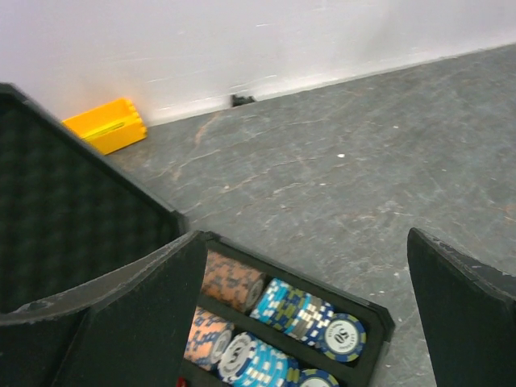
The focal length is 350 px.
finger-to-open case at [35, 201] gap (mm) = 284
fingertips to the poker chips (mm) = 159
